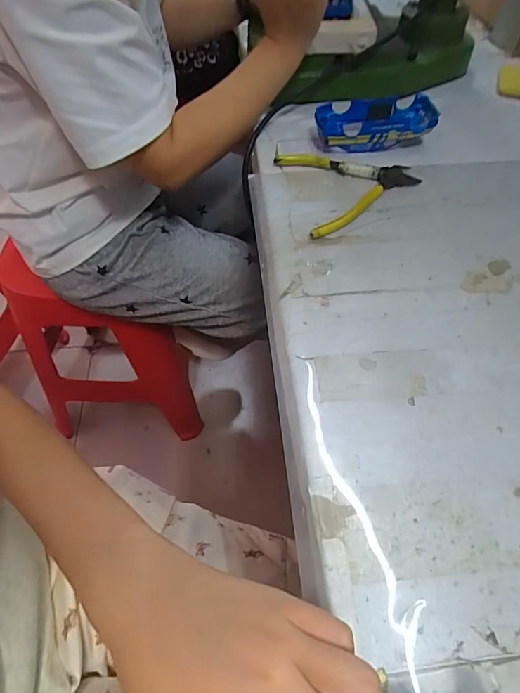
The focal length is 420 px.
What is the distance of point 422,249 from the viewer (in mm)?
389

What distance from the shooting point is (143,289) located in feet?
2.061

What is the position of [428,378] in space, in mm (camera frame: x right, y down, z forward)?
(124, 24, 307)

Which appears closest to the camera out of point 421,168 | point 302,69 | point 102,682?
point 102,682

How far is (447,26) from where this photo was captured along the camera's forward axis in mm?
603

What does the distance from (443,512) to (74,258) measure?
0.565 meters

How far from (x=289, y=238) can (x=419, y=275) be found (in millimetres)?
122

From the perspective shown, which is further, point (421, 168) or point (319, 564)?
point (421, 168)

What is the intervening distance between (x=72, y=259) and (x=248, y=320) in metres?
0.273

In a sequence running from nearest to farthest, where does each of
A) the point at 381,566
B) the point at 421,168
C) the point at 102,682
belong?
the point at 381,566 → the point at 102,682 → the point at 421,168

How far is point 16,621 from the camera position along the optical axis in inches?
12.30

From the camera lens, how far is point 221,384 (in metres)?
1.155

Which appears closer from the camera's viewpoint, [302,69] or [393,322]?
[393,322]

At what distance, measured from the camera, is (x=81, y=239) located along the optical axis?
0.594 metres

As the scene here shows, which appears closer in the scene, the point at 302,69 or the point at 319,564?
the point at 319,564

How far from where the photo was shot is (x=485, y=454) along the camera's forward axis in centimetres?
27.2

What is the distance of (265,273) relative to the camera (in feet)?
1.204

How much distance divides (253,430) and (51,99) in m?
0.852

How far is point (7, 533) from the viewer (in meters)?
0.341

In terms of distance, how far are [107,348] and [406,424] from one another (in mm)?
1101

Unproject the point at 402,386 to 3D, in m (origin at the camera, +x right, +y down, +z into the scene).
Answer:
(0.104, 0.029, 0.304)

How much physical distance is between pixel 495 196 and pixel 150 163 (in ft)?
1.238

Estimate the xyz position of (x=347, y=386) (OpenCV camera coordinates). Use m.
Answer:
(0.064, 0.029, 0.304)
